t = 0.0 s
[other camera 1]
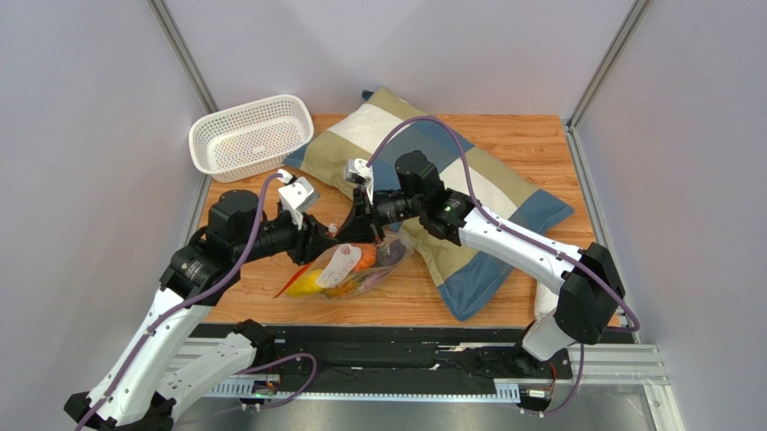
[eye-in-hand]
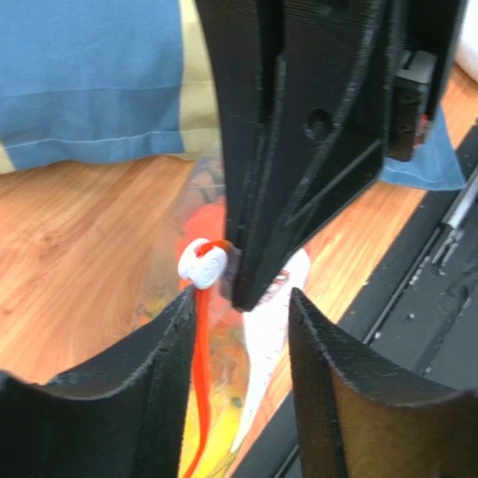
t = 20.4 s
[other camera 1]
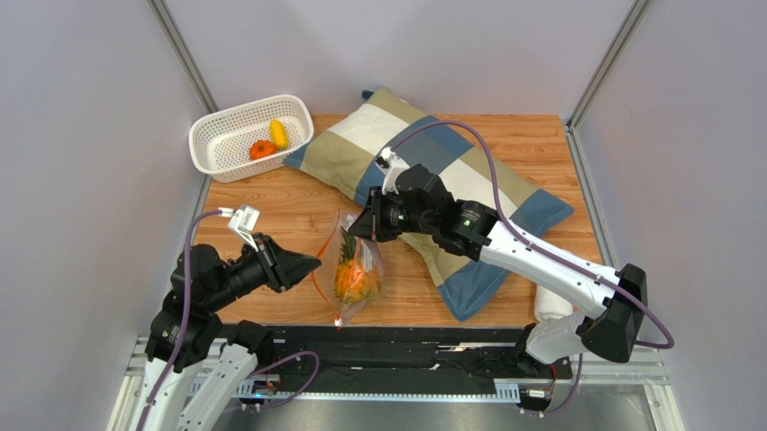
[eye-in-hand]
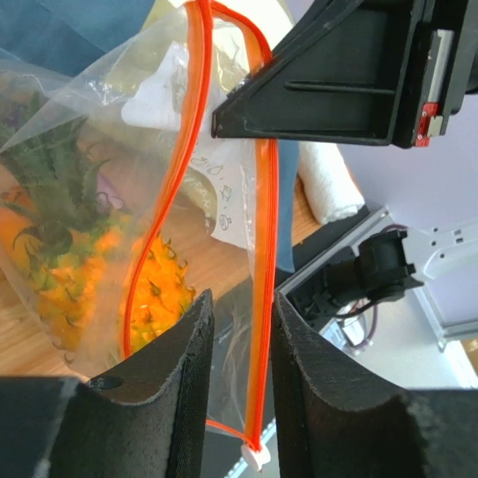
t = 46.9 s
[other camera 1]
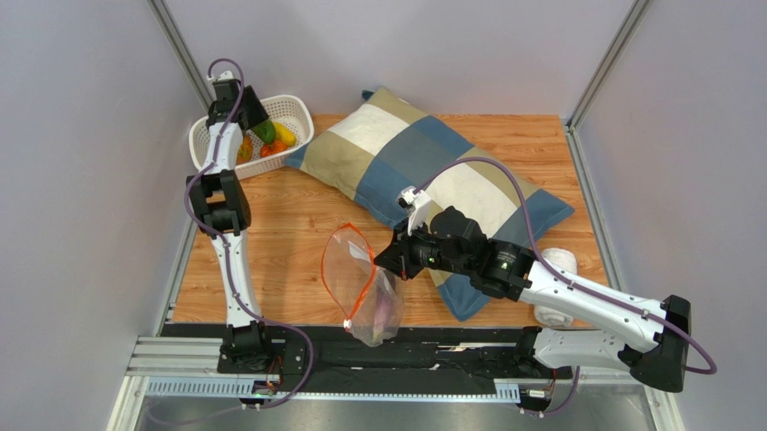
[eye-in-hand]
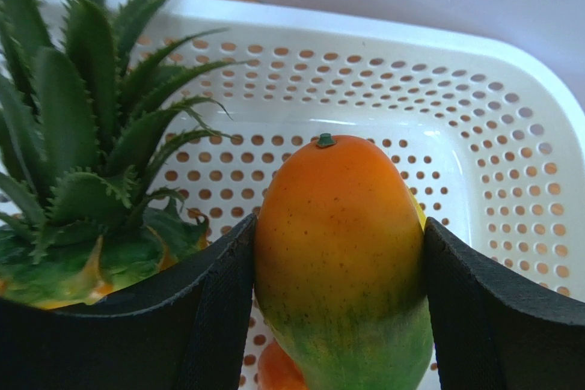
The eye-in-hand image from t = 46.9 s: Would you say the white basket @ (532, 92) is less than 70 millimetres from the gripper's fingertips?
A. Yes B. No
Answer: B
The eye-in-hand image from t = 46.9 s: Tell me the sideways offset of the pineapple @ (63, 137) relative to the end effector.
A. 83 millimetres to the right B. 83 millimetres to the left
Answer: B
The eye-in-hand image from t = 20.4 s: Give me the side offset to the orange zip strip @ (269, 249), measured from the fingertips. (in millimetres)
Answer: 12 millimetres to the right
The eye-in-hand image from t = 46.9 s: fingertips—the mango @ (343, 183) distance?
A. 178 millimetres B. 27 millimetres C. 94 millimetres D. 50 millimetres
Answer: B
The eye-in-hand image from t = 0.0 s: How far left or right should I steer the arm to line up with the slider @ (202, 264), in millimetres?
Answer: 13 millimetres to the left
